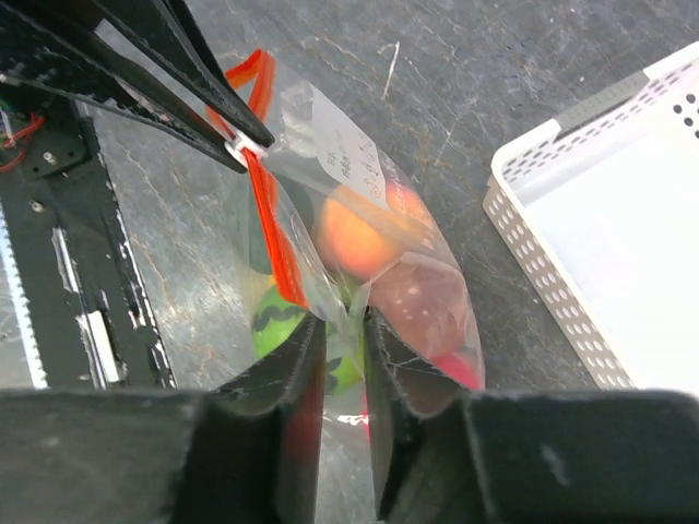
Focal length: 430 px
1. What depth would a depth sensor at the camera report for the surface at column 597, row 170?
0.394m
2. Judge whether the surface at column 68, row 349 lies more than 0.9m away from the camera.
no
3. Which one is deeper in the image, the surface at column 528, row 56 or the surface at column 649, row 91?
the surface at column 528, row 56
